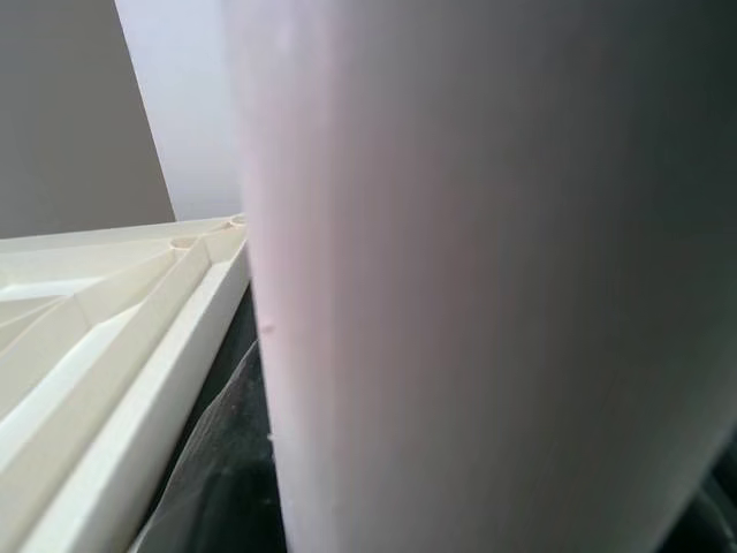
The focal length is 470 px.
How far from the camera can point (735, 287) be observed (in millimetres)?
65

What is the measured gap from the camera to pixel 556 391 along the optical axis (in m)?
0.051

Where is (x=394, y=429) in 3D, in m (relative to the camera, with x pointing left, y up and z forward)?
(-0.003, -0.019, 0.055)

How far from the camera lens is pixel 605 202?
43 millimetres

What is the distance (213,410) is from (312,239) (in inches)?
1.34

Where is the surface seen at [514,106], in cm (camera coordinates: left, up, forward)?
(-1.3, 1.4, 4.0)

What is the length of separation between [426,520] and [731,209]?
48 mm

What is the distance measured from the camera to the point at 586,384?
0.051 metres

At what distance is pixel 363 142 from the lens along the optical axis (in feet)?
0.148

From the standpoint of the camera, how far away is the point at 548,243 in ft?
0.145

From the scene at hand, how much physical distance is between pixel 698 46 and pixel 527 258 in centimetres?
2.2

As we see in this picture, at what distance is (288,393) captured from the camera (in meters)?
0.060

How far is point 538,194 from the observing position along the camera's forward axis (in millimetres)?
43

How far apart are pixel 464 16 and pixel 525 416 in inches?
1.61

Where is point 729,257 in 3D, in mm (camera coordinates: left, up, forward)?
(-35, 1, 46)

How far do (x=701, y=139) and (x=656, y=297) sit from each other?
15mm

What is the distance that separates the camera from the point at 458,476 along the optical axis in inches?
2.19
